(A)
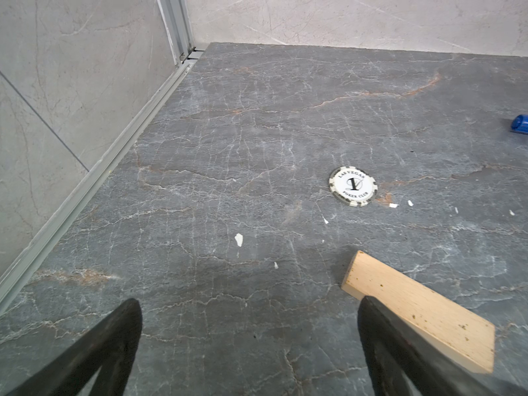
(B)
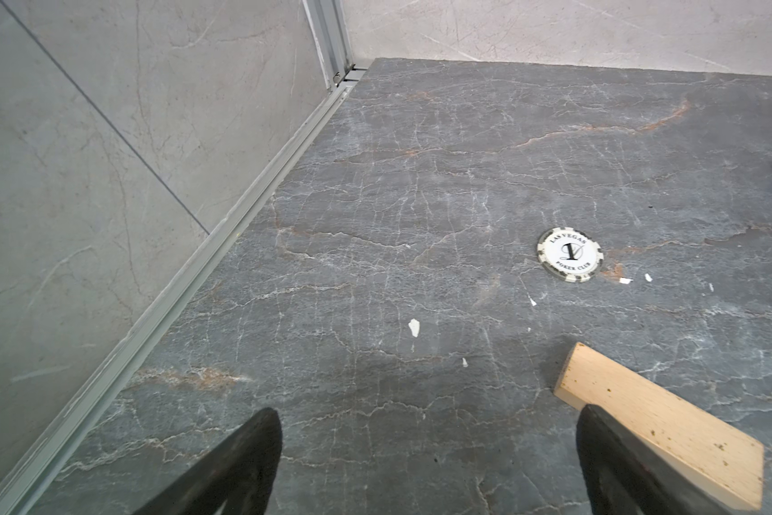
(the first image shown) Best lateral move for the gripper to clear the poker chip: left.
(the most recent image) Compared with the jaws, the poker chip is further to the right in the image.
